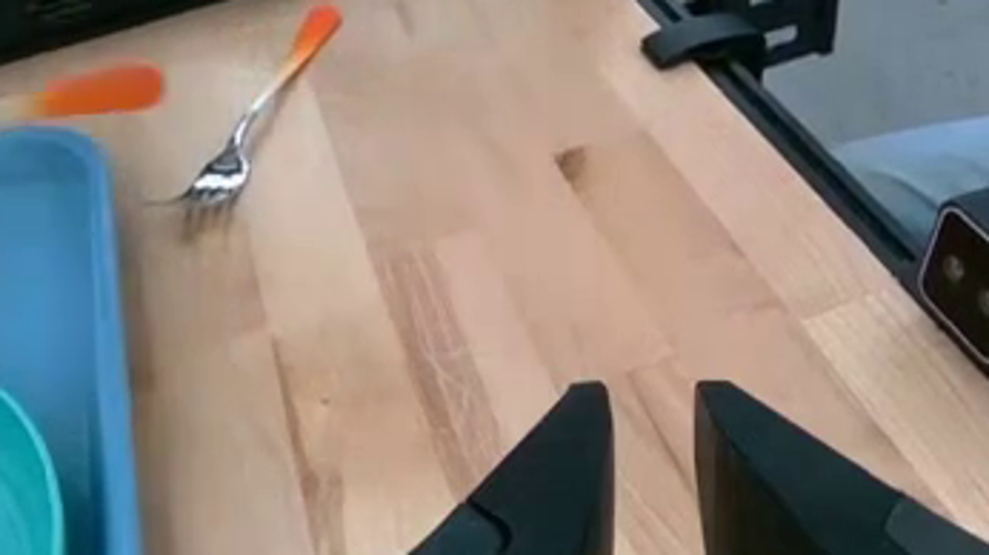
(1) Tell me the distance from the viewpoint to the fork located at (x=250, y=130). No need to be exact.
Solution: about 468 mm
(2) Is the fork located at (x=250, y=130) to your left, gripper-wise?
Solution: yes
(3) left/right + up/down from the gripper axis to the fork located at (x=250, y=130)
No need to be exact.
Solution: 167 mm left and 48 mm down
